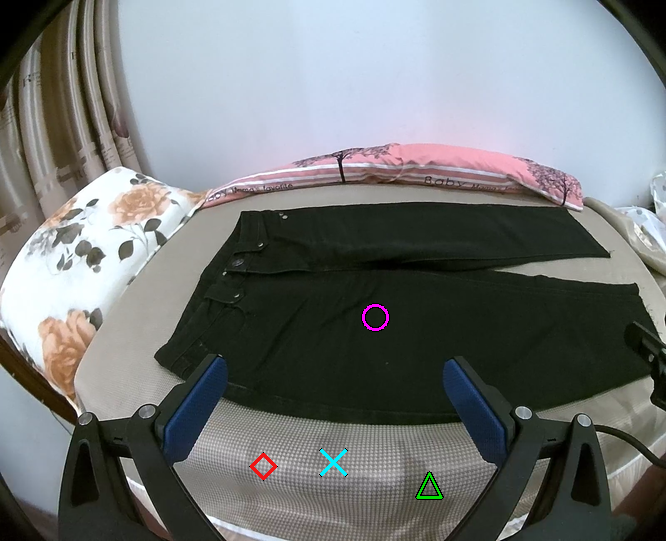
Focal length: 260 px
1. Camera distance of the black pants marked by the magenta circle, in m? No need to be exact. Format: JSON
{"estimate_m": 0.28}
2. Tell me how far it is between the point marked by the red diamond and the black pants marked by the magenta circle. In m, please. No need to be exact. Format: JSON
{"estimate_m": 0.19}
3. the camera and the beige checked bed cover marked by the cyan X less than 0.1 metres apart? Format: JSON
{"estimate": false}
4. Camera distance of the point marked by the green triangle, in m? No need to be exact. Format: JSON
{"estimate_m": 0.14}
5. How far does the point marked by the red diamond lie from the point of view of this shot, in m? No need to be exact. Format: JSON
{"estimate_m": 0.16}
